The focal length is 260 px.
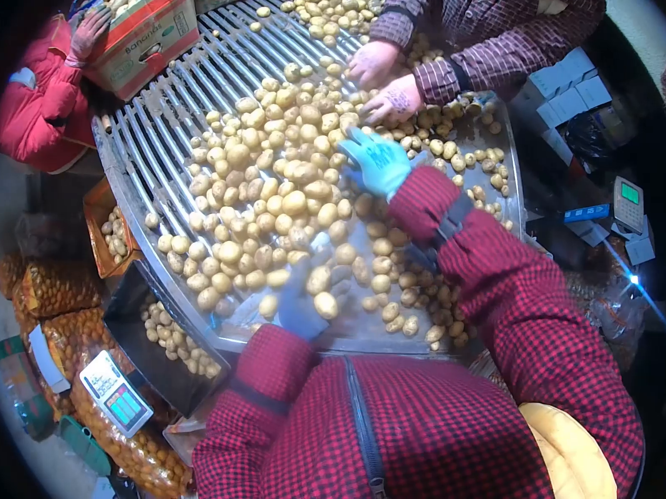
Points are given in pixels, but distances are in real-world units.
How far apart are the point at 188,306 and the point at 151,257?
0.410 feet

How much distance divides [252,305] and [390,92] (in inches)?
20.37

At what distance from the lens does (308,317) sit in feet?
1.273

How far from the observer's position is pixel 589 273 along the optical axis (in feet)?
3.399

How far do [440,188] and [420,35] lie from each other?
0.623 metres

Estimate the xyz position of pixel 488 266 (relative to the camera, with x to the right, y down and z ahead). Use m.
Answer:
(0.179, 0.018, 0.256)

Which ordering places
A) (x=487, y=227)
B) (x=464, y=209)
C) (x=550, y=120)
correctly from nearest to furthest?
(x=487, y=227), (x=464, y=209), (x=550, y=120)

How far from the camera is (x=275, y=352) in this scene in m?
0.339

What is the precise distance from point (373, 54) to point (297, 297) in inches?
20.52

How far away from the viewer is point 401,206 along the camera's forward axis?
13.22 inches

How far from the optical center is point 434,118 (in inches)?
20.75

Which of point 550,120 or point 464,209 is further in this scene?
point 550,120

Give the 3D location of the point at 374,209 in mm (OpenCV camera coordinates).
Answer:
(84, -81, 509)

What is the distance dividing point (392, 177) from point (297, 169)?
0.178 metres

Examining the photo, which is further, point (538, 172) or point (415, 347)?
point (538, 172)

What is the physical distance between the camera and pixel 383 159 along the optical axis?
1.186 ft

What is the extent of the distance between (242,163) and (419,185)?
336mm

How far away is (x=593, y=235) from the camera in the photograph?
1074 mm

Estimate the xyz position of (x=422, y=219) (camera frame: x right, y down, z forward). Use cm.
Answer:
(11.7, -4.0, 31.8)

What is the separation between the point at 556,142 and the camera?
1200 millimetres

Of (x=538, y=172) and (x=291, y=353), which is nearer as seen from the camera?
(x=291, y=353)

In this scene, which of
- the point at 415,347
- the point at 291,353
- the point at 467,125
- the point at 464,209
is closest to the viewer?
the point at 464,209

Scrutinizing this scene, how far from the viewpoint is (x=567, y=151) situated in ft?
3.752
